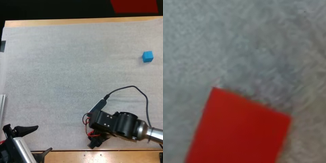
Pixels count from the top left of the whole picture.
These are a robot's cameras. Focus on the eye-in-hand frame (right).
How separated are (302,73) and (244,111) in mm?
51

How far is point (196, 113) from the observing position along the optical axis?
0.262 m

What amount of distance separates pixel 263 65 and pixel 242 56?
0.012m

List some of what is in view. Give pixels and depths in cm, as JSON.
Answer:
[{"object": "red cube", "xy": [238, 141], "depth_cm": 22.0}]

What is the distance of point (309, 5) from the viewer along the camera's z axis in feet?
0.847

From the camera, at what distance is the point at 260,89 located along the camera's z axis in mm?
259

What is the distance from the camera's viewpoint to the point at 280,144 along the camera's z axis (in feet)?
0.716

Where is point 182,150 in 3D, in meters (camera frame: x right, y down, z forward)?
(-0.034, 0.038, 0.262)

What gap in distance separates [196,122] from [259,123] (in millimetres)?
54

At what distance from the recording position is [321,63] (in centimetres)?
25.6

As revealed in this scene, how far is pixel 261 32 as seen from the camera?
260mm

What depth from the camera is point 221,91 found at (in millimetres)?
221

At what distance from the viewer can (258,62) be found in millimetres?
260

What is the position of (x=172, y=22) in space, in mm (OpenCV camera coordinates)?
(-39, -32, 265)
